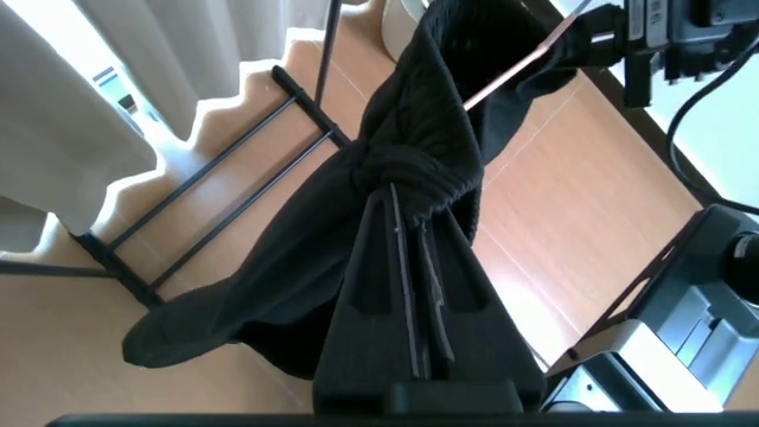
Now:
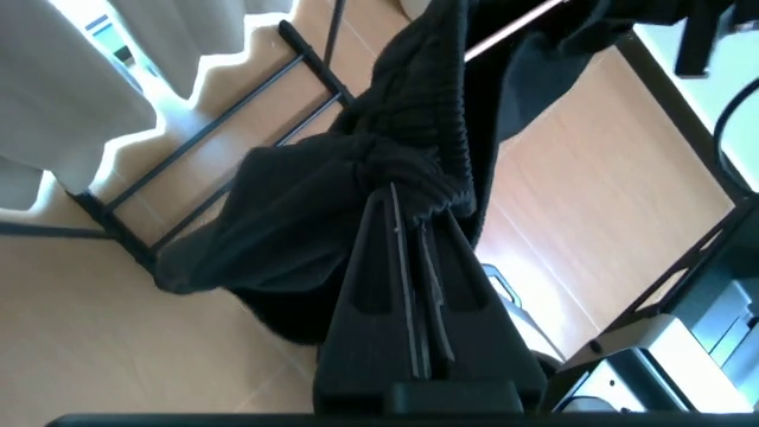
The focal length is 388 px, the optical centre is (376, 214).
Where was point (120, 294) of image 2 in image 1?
[119, 333]
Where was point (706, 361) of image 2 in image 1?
[673, 362]
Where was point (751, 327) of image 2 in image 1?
[712, 329]
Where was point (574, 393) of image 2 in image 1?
[554, 398]
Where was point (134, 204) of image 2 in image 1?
[134, 243]
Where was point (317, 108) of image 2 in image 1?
[309, 146]
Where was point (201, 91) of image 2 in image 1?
[198, 133]
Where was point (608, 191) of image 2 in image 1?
[593, 213]
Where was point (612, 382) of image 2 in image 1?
[589, 386]
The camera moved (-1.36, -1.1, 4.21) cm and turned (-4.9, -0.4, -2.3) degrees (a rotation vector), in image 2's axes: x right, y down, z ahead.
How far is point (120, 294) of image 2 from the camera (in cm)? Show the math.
In image 1: (119, 333)
Lens distortion: small
With the camera's turn undone = (119, 333) rotated by (4.9, 0.4, 2.3) degrees = (124, 287)
Disparity in y = 287 − 294 = -7 px, too small to triangulate
Depth ≈ 107.4 cm
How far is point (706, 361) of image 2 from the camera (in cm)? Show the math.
In image 1: (673, 362)
Lens distortion: small
With the camera's turn undone = (673, 362) rotated by (4.9, 0.4, 2.3) degrees = (663, 337)
Disparity in x = 663 − 706 = -43 px
Pixels from centre = 663 − 376 = 287 px
Depth = (focal length × move right − pixels from centre × move ahead) / disparity = (388 × (-1.36) − 287 × 4.21) / (-43) = (-527.68 − 1208.27) / (-43) = -1735.95 / (-43) = 40.4 cm
